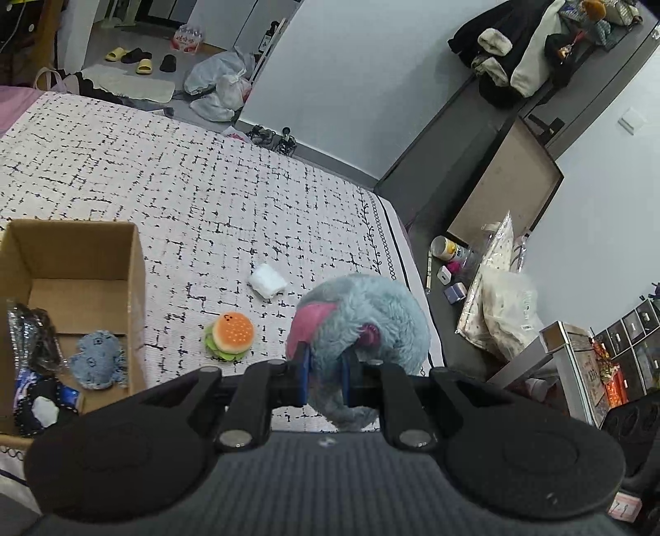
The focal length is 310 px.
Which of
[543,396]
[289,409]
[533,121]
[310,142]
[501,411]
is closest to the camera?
[501,411]

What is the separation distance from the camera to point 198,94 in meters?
1.398

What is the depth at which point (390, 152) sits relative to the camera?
5.528ft

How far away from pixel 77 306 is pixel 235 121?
4.883 feet

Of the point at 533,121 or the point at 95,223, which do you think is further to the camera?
the point at 533,121

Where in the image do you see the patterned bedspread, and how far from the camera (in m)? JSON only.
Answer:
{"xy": [186, 198], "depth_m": 0.447}

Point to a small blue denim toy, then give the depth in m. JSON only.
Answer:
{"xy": [99, 361], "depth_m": 0.222}

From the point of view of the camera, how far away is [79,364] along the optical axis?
210 mm

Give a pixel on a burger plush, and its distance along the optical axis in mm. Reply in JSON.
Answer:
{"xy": [229, 336], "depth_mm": 318}

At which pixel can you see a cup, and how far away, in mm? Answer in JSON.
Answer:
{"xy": [448, 250], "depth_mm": 805}

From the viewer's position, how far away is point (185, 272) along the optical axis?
1.222ft

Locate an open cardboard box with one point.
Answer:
(136, 289)

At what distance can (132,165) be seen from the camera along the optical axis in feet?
1.376

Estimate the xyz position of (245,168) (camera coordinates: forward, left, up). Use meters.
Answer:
(0.566, 0.158, 0.212)

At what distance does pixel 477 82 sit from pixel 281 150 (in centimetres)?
109.0

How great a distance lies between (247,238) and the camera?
465 millimetres

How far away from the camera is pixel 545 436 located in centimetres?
4.9

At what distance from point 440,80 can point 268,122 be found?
953mm

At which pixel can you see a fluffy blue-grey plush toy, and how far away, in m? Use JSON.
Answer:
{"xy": [363, 318], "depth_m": 0.140}

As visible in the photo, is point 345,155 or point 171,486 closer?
point 171,486

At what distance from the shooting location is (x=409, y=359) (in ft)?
0.471

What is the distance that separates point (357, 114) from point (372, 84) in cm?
19.0

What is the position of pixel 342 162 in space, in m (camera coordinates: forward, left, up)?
(1.699, -0.096, 0.657)
